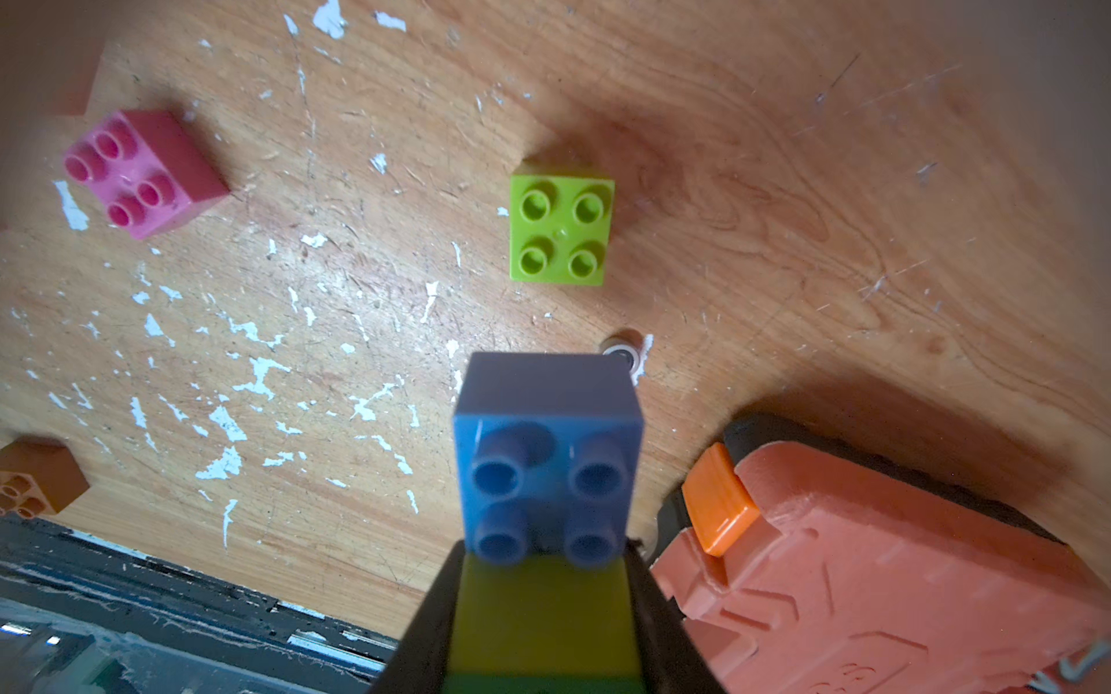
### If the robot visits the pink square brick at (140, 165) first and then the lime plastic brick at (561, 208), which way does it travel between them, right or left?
right

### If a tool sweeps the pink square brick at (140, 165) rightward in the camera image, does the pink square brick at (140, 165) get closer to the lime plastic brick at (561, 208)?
yes

